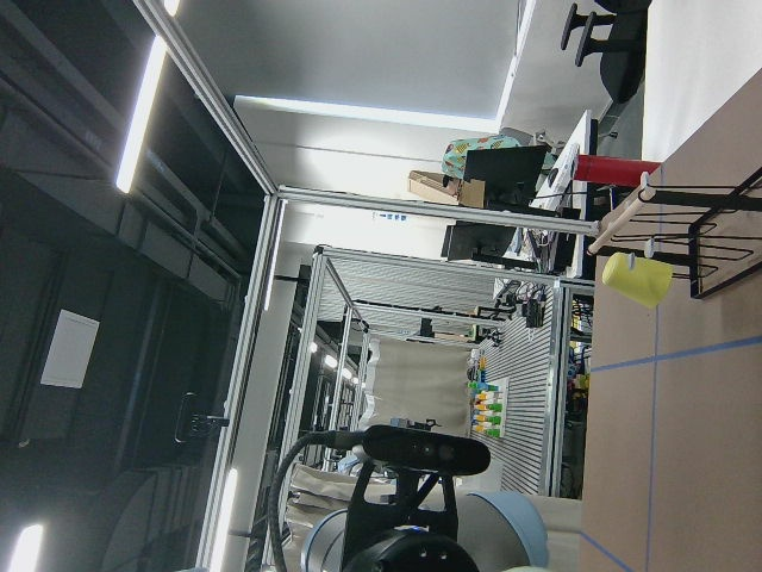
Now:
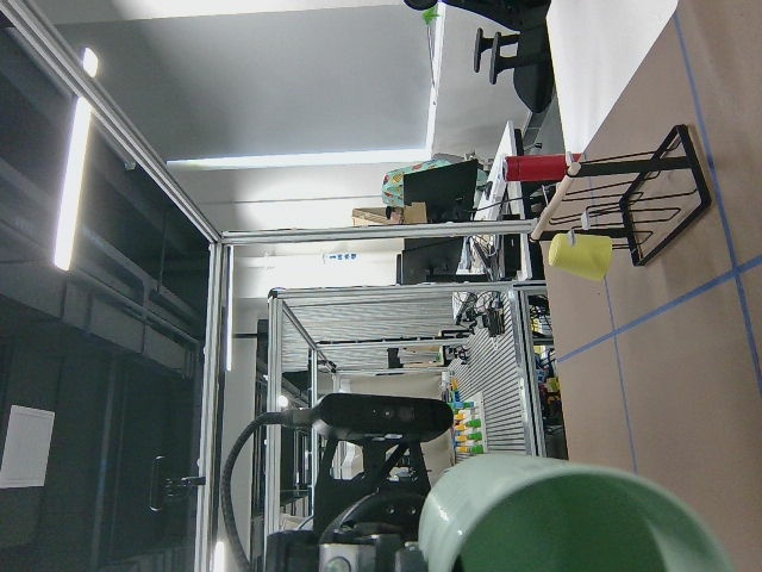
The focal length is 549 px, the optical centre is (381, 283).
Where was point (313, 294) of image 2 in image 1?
[358, 256]
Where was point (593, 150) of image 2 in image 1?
[671, 170]
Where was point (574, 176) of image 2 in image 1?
[646, 202]
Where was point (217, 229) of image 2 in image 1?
[274, 181]
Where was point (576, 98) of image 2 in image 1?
[665, 102]
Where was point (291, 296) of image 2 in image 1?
[336, 254]
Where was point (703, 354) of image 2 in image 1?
[745, 405]
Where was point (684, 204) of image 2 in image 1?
[757, 247]
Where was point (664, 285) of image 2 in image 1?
[720, 325]
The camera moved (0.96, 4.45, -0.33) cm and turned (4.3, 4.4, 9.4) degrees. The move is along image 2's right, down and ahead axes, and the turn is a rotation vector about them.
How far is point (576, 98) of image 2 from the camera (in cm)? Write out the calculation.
In image 1: (665, 102)
Lens distortion: small
With the camera's turn undone = (665, 102) rotated by (-4.3, -4.4, -9.4) degrees = (580, 114)
Parallax in y = 114 - 98 = 16 px
Pixels from centre = 114 - 283 = -169 px
Depth = (focal length * move down - pixels from centre * move ahead) / parallax = (549 * 4.45 - (-169) * (-0.33)) / 16 = (2443.05 - 55.77) / 16 = 2387.28 / 16 = 149.2 cm
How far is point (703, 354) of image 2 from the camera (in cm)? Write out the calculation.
In image 1: (745, 405)
Lens distortion: small
With the camera's turn undone = (745, 405) rotated by (-4.3, -4.4, -9.4) degrees = (710, 386)
Parallax in y = 386 - 354 = 32 px
Pixels from centre = 386 - 283 = 103 px
Depth = (focal length * move down - pixels from centre * move ahead) / parallax = (549 * 4.45 - 103 * (-0.33)) / 32 = (2443.05 - (-33.99)) / 32 = 2477.04 / 32 = 77.4 cm
